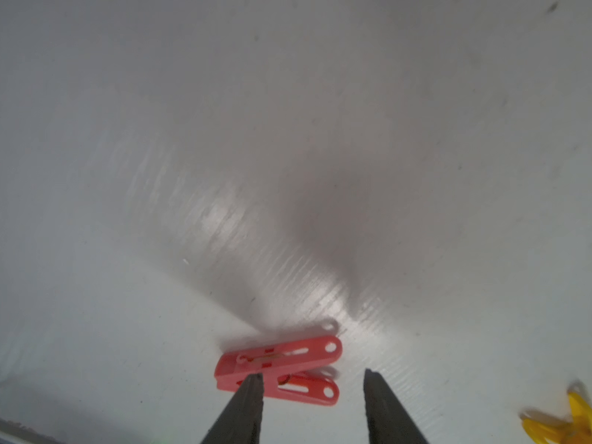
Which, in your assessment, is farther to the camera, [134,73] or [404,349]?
[404,349]

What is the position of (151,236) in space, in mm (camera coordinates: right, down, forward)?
(-55, 5, 92)

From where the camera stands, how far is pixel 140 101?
75 millimetres

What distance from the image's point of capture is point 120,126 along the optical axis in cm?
7.7

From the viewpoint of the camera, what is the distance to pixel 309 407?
0.131 metres

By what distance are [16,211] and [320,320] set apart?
0.122 meters

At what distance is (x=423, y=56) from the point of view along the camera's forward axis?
73mm

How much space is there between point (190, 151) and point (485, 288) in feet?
0.404

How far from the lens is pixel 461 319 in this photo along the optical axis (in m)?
0.109

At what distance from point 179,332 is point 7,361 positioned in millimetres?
89

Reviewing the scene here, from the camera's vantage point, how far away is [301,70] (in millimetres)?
74

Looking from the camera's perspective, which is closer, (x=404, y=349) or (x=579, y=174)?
(x=579, y=174)

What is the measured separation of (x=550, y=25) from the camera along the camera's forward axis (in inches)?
2.83

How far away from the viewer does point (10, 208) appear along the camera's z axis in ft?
0.282

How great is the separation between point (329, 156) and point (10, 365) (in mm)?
176

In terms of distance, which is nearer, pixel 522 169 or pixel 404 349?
pixel 522 169

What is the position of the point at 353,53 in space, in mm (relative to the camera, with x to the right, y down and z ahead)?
(16, -45, 72)

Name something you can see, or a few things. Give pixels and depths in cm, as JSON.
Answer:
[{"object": "red clothespin", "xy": [282, 369], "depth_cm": 10.7}, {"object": "white tabletop", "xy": [193, 154], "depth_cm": 8.1}]
